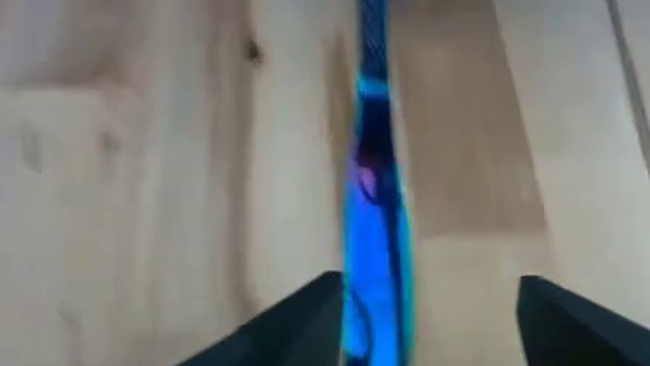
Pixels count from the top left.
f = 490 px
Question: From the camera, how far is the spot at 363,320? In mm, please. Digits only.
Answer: 144

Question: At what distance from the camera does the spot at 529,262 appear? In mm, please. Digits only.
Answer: 156

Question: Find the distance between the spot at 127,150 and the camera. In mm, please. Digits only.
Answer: 168

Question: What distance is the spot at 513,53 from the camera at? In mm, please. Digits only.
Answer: 196

